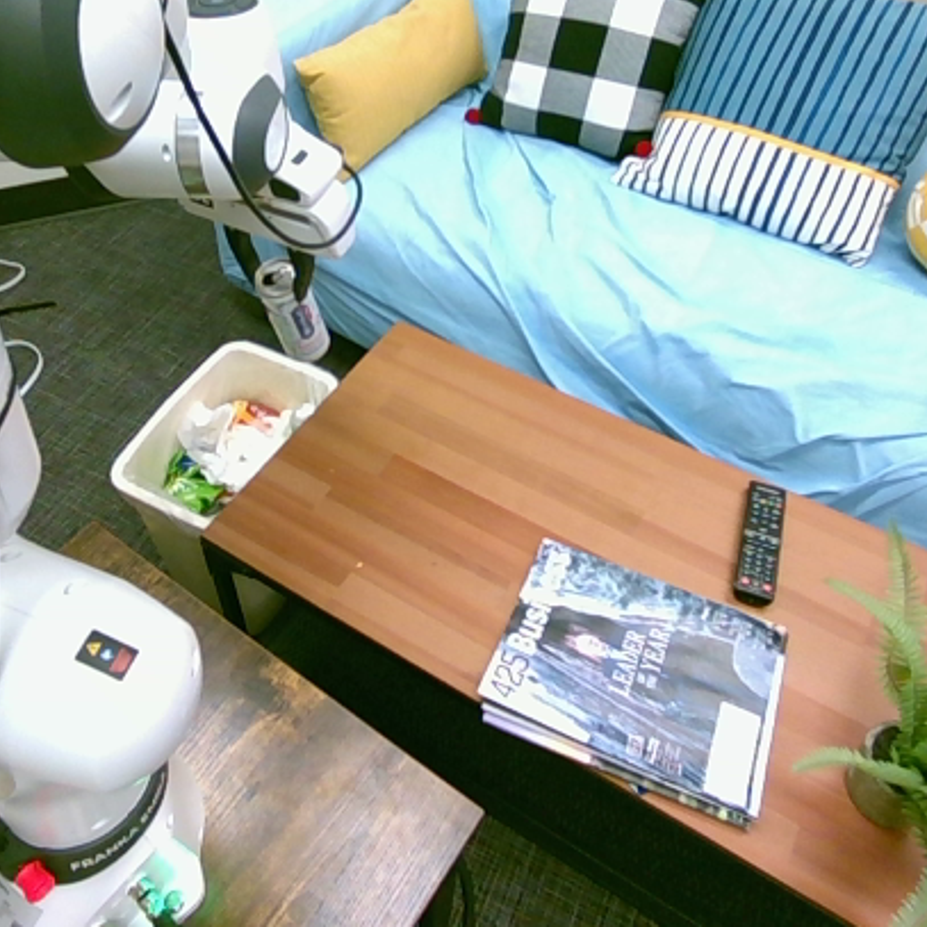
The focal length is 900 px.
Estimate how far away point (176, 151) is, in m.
0.716
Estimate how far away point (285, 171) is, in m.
0.834
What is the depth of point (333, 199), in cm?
86.3
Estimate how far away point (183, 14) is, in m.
0.510
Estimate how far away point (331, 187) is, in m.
0.865
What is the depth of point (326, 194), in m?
0.860
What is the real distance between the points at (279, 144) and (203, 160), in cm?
7.3
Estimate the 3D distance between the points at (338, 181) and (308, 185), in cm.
4.8
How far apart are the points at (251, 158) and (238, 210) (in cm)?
20.7
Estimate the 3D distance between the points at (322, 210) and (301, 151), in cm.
5.9
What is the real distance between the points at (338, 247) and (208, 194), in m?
0.176
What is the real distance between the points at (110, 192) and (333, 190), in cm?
21.5
